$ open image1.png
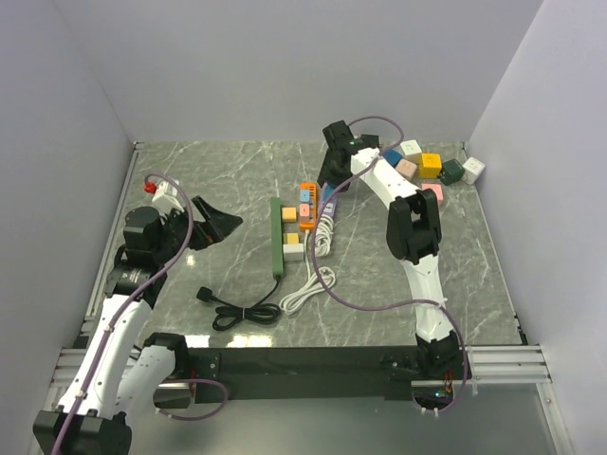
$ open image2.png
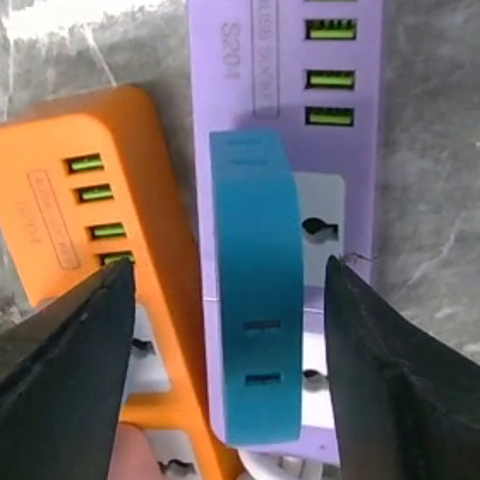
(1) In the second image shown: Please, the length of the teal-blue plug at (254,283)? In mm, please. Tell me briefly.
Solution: close to 72 mm
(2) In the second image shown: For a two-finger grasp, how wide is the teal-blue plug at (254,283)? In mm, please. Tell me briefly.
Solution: Close to 17 mm.
